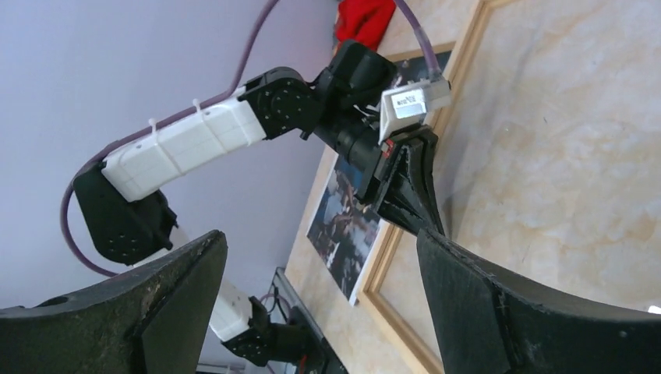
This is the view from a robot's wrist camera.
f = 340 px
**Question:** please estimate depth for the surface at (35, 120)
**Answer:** 68.4 centimeters from the camera.

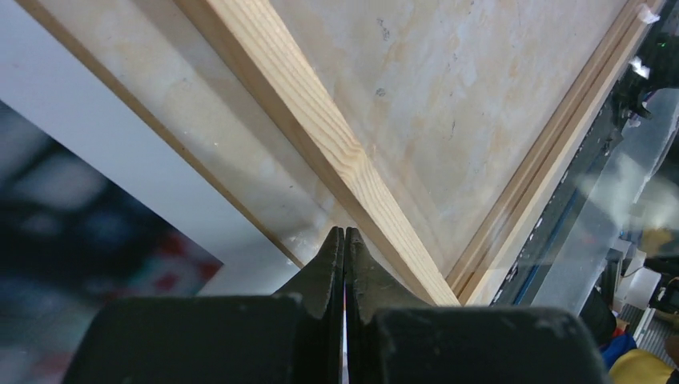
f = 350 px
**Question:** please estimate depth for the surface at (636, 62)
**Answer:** 42.9 centimeters from the camera.

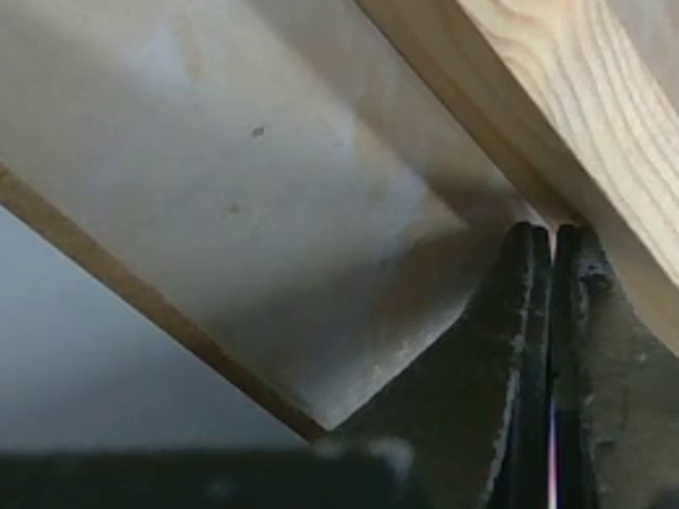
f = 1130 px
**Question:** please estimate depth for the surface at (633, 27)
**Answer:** 15.3 centimeters from the camera.

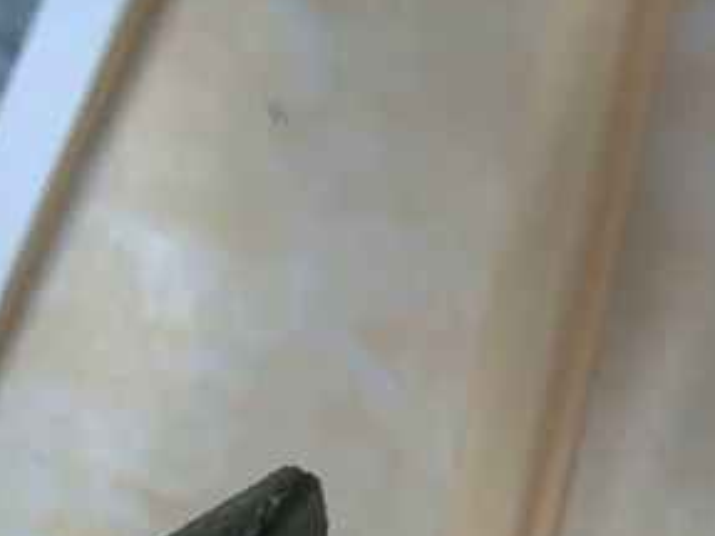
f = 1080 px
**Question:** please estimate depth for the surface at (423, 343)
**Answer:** 23.1 centimeters from the camera.

